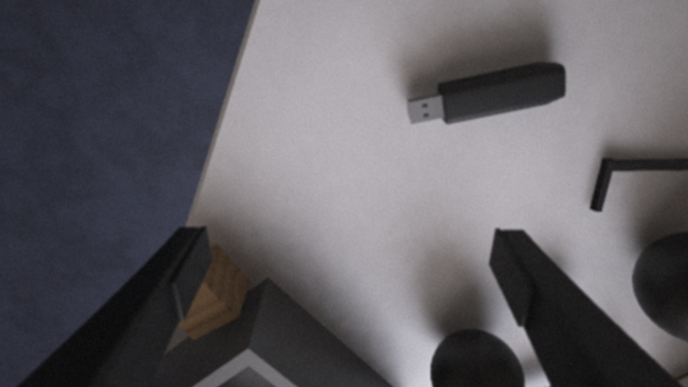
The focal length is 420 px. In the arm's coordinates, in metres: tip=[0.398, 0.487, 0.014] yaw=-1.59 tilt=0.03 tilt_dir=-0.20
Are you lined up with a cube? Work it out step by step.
Cube: at (216, 296)
Where the gripper would land: (348, 181)
Offset right in the image ≈ -0.052 m
Offset up in the image ≈ -0.039 m
Image right, in the arm's axes = (cos(yaw), sin(yaw)) = (cos(-1.59), sin(-1.59)) = (-0.019, -1.000)
Image up, in the arm's axes = (-sin(yaw), cos(yaw)) = (1.000, -0.019)
Move = offset right × image right + offset up × image up = -0.052 × (-0.019, -1.000) + (-0.039) × (1.000, -0.019) = (-0.038, 0.053) m
Goal = tip + move = (0.398, 0.487) + (-0.038, 0.053) = (0.360, 0.540) m
Length of the move = √((-0.038)² + 0.053²) = 0.065 m
Lined up (within 0.02 m)? 0.065 ≥ 0.02, so no
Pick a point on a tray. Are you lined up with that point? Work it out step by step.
Tray: at (280, 358)
Where the gripper would land: (348, 181)
Offset right in the image ≈ -0.027 m
Offset up in the image ≈ -0.060 m
Image right, in the arm's axes = (cos(yaw), sin(yaw)) = (cos(-1.59), sin(-1.59)) = (-0.019, -1.000)
Image up, in the arm's axes = (-sin(yaw), cos(yaw)) = (1.000, -0.019)
Move = offset right × image right + offset up × image up = -0.027 × (-0.019, -1.000) + (-0.060) × (1.000, -0.019) = (-0.059, 0.028) m
Goal = tip + move = (0.398, 0.487) + (-0.059, 0.028) = (0.339, 0.515) m
Length of the move = √((-0.059)² + 0.028²) = 0.065 m
Lined up (within 0.02 m)? 0.065 ≥ 0.02, so no
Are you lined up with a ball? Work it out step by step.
Ball: at (478, 378)
Where the gripper would land: (348, 181)
Offset right in the image ≈ 0.052 m
Offset up in the image ≈ -0.072 m
Image right, in the arm's axes = (cos(yaw), sin(yaw)) = (cos(-1.59), sin(-1.59)) = (-0.019, -1.000)
Image up, in the arm's axes = (-sin(yaw), cos(yaw)) = (1.000, -0.019)
Move = offset right × image right + offset up × image up = 0.052 × (-0.019, -1.000) + (-0.072) × (1.000, -0.019) = (-0.073, -0.051) m
Goal = tip + move = (0.398, 0.487) + (-0.073, -0.051) = (0.325, 0.436) m
Length of the move = √((-0.073)² + (-0.051)²) = 0.089 m
Lined up (within 0.02 m)? 0.089 ≥ 0.02, so no
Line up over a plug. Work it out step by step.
Plug: at (490, 93)
Where the gripper would land: (348, 181)
Offset right in the image ≈ 0.048 m
Offset up in the image ≈ 0.038 m
Image right, in the arm's axes = (cos(yaw), sin(yaw)) = (cos(-1.59), sin(-1.59)) = (-0.019, -1.000)
Image up, in the arm's axes = (-sin(yaw), cos(yaw)) = (1.000, -0.019)
Move = offset right × image right + offset up × image up = 0.048 × (-0.019, -1.000) + 0.038 × (1.000, -0.019) = (0.037, -0.049) m
Goal = tip + move = (0.398, 0.487) + (0.037, -0.049) = (0.435, 0.438) m
Length of the move = √(0.037² + (-0.049)²) = 0.061 m
Lined up before moving (within 0.02 m)? 0.061 ≥ 0.02, so no
